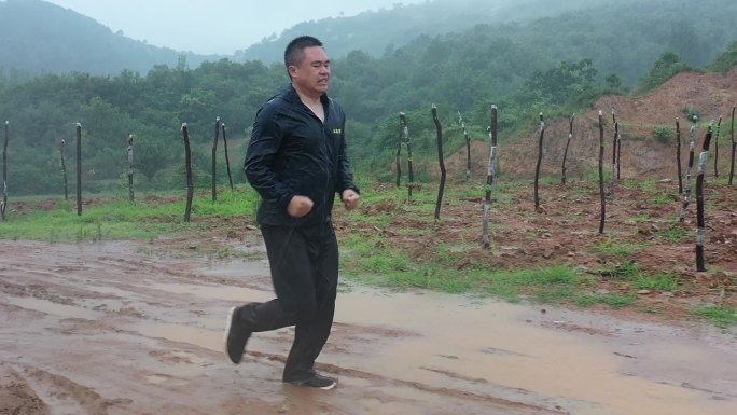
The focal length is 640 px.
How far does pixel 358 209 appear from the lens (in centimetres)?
1365

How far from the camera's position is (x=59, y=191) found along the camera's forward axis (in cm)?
2936

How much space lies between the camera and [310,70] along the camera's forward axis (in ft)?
10.3

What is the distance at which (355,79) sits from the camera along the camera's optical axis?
5300cm

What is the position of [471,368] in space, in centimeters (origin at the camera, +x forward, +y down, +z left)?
(374, 94, -60)

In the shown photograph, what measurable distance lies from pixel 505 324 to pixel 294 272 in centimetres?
222

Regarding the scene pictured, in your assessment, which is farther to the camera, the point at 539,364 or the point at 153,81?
the point at 153,81

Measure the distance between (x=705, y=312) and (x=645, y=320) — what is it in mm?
522

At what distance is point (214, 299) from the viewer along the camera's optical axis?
5.49 metres

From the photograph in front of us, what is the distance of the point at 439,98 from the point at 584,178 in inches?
949

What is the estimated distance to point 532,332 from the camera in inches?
180

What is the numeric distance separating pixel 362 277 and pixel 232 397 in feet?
11.3

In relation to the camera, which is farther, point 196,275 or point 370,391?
point 196,275

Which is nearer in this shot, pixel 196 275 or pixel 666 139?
pixel 196 275

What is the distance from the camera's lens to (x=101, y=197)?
69.9 feet

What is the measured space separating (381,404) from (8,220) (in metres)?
14.6

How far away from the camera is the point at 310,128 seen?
3.12 metres

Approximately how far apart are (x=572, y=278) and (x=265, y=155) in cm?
407

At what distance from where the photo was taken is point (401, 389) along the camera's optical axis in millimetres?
3336

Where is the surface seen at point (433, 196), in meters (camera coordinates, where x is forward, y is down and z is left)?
(16.06, -0.27, -1.64)

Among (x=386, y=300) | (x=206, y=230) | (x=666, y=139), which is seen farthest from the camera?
(x=666, y=139)

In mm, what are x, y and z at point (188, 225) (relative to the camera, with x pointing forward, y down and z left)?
(11266, 323, 3180)

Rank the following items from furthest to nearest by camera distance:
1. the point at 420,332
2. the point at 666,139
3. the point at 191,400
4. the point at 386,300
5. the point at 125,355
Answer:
1. the point at 666,139
2. the point at 386,300
3. the point at 420,332
4. the point at 125,355
5. the point at 191,400
